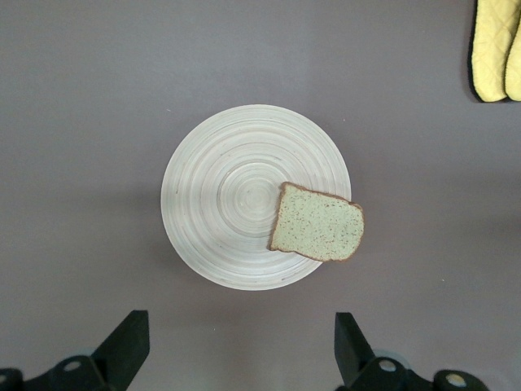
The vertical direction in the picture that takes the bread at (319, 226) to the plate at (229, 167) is up.
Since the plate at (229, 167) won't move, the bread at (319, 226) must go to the left in the image to meet it.
